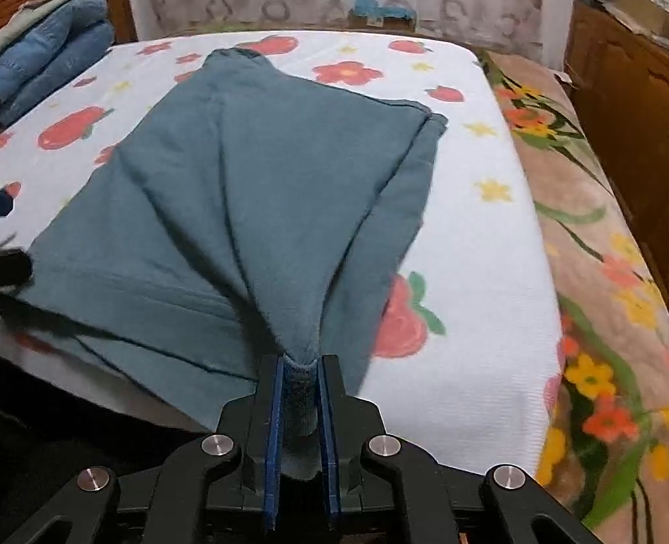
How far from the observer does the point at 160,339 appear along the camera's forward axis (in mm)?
154

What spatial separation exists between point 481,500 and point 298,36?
534mm

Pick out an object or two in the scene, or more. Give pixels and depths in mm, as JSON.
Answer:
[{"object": "strawberry-print bed sheet", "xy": [485, 277], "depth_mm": 199}, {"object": "teal cotton pants", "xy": [236, 185], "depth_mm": 197}]

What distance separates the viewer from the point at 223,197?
0.20 metres

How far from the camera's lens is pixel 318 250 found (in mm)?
173

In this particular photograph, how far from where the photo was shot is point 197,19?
194.5cm

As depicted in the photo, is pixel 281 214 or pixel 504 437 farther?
pixel 281 214

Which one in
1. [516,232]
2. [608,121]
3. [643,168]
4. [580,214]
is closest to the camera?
[516,232]

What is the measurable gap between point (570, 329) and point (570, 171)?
430 millimetres

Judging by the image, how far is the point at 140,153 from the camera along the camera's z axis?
23.2 centimetres

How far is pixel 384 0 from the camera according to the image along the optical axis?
1.76m

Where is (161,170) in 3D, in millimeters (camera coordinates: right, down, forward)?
(-99, -59, 217)

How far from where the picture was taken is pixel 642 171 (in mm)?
1162

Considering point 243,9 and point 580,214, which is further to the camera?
point 243,9

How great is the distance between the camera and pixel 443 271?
0.20m

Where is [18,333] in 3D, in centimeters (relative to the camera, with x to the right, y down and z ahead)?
(-16.2, 3.3, 16.4)

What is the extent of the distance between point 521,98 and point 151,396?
1150 millimetres

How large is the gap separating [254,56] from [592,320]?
1.658ft
